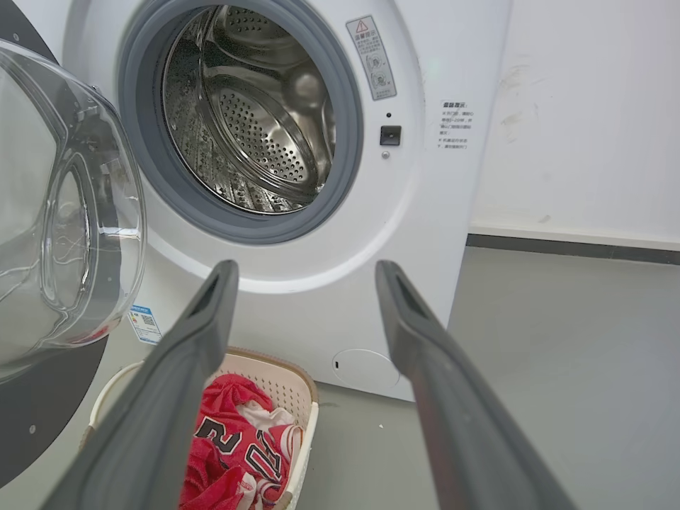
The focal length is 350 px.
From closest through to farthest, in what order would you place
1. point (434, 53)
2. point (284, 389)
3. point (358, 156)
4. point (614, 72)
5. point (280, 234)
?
1. point (434, 53)
2. point (358, 156)
3. point (280, 234)
4. point (284, 389)
5. point (614, 72)

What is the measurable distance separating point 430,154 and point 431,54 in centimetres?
9.5

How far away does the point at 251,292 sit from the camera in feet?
1.810

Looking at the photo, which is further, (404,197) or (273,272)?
(273,272)

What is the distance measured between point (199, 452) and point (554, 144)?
990 millimetres

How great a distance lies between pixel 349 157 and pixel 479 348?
1.780 ft

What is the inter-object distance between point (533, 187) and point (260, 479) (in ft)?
3.027

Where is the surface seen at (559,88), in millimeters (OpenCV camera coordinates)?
(497, -377, 833)

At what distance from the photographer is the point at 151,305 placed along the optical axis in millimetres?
636

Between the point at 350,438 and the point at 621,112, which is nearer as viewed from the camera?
the point at 350,438

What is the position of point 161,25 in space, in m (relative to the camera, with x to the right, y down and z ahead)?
(-0.208, -0.271, 0.382)

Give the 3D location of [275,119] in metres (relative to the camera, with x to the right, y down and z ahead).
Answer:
(-0.149, -0.313, 0.790)

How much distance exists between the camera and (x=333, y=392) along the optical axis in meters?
0.666

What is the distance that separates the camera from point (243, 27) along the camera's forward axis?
69.6 centimetres

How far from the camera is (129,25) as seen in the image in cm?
38.9

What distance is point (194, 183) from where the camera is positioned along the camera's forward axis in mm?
563

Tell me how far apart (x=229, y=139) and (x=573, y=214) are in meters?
0.911

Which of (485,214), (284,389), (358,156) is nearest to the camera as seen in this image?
(358,156)

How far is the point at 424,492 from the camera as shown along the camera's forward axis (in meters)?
0.526

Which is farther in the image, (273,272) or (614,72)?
(614,72)

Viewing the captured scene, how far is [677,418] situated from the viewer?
63.2 cm

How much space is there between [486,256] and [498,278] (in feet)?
0.334

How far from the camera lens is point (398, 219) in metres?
0.436
